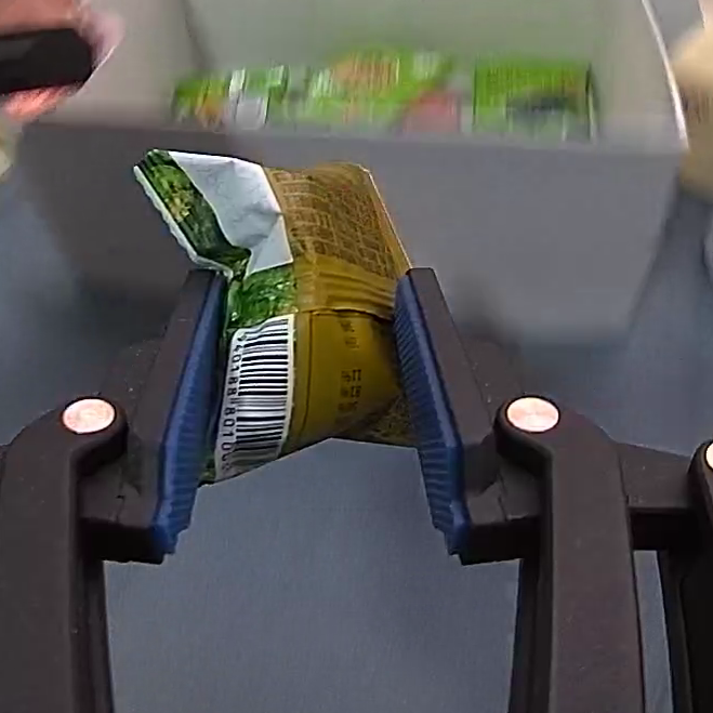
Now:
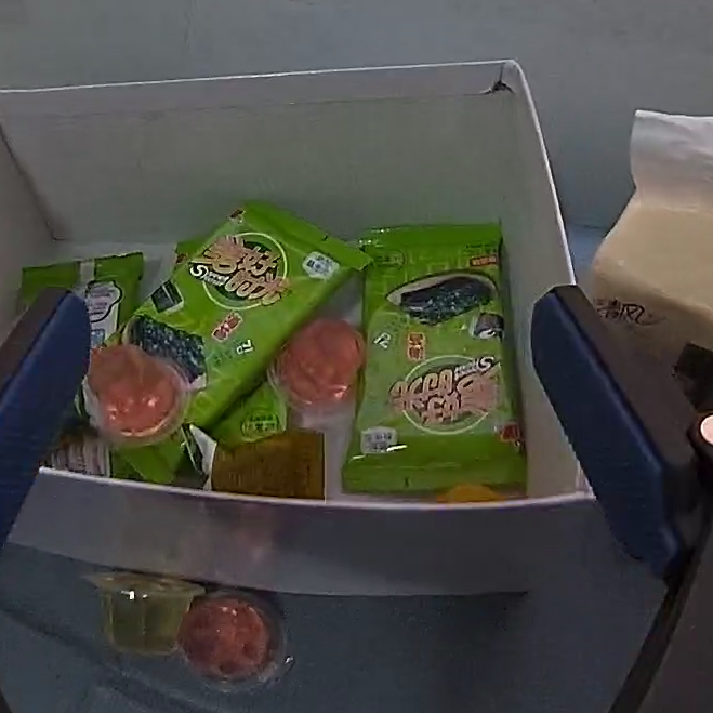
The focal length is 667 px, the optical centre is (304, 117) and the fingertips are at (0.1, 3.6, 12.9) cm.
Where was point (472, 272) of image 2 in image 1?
[565, 93]
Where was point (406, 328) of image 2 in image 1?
[507, 126]
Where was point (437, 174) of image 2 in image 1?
[539, 12]
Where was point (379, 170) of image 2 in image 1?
[491, 4]
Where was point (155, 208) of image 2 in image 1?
[293, 41]
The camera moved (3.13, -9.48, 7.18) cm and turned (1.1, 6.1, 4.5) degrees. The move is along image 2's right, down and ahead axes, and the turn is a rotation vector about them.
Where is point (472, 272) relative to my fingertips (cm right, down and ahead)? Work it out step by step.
Match in image 1: (565, 93)
Lens distortion: noticeable, but triangulation still works here
Without the rotation = (565, 93) rotated by (-1.1, -6.1, -4.5) degrees = (484, 89)
Parallax in y = 89 − 272 = -183 px
Pixels from centre = 89 − 117 = -28 px
Depth = (focal length × move down − pixels from centre × move ahead) ÷ parallax = (667 × (-9.48) − (-28) × 7.18) ÷ (-183) = (-6323.16 − (-201.04)) ÷ (-183) = -6122.12 ÷ (-183) = 33.5 cm
Right of the camera ≈ 8.8 cm
Down from the camera ≈ 8.1 cm
Offset = (right, down, depth) − fingertips = (8.8, 8.1, 33.5) − (0.1, 3.6, 12.9) = (8.7, 4.5, 20.6) cm
If I closed now, would that point be between the fingertips? no
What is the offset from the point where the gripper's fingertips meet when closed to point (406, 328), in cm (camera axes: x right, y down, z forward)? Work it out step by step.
Match in image 1: (507, 126)
Lens distortion: small
Without the rotation = (507, 126) rotated by (-1.1, -6.1, -4.5) degrees = (432, 126)
Parallax in y = 126 − 328 = -202 px
Pixels from centre = 126 − 117 = 9 px
Depth = (focal length × move down − pixels from centre × move ahead) ÷ parallax = (667 × (-9.48) − 9 × 7.18) ÷ (-202) = (-6323.16 − 64.62) ÷ (-202) = -6387.78 ÷ (-202) = 31.6 cm
Right of the camera ≈ 5.0 cm
Down from the camera ≈ 10.5 cm
Offset = (right, down, depth) − fingertips = (5.0, 10.5, 31.6) − (0.1, 3.6, 12.9) = (4.9, 6.9, 18.7) cm
If I closed now, would that point be between the fingertips? no
